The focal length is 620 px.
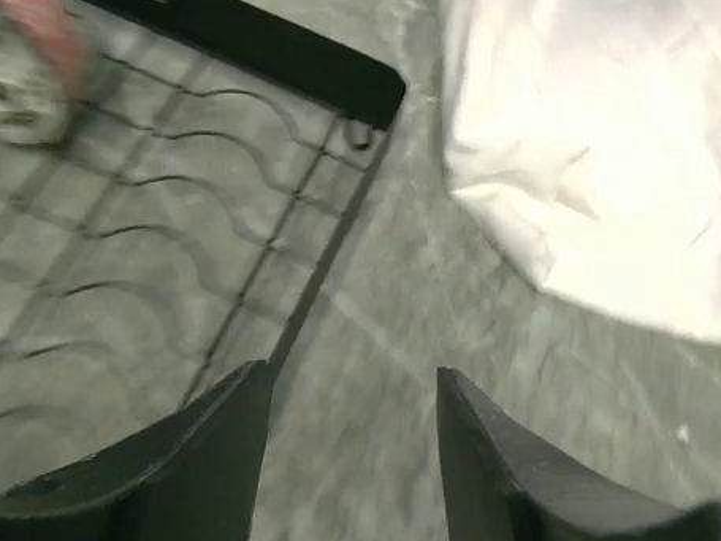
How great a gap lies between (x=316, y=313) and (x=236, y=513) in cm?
23.3

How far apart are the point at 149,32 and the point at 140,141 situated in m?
0.087

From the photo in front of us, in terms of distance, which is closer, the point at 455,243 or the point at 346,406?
the point at 346,406

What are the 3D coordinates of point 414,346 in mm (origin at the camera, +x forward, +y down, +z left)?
(346, 43, -30)

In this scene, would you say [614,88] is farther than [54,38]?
Yes

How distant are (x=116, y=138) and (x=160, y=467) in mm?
335

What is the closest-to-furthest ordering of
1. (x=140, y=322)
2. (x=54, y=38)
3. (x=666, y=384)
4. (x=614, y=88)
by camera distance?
(x=54, y=38)
(x=140, y=322)
(x=666, y=384)
(x=614, y=88)

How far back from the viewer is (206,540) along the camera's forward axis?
0.096 meters

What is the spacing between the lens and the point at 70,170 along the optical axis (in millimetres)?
364

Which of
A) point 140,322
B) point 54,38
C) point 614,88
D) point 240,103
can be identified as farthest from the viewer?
point 614,88

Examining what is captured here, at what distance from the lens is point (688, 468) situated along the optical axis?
1.105ft

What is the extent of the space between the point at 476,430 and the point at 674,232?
1.167 ft

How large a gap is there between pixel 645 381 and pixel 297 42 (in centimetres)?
28.6

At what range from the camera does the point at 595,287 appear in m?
0.371

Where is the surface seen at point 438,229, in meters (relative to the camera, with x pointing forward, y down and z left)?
(0.383, -0.025, -0.048)

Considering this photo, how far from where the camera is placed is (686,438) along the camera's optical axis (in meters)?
0.345

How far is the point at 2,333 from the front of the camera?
31.7 cm

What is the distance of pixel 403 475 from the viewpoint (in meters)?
0.314

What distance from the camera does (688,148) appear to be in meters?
0.424

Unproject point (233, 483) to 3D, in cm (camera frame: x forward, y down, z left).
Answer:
(11.3, 3.9, 2.3)

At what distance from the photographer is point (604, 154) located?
1.360ft

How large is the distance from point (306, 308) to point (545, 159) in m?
0.169
